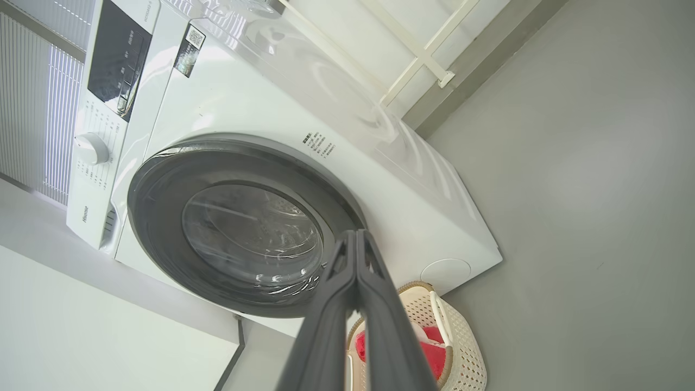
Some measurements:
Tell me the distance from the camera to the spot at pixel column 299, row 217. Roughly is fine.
546 millimetres
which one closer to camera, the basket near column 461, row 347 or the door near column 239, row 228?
the basket
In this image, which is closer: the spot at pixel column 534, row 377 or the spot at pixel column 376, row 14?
the spot at pixel column 534, row 377
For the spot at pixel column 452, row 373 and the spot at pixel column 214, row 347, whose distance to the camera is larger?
the spot at pixel column 214, row 347
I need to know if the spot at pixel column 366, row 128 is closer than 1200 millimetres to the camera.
yep
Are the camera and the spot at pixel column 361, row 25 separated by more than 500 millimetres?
yep
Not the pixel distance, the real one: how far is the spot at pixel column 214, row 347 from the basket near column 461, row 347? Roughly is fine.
1625 millimetres
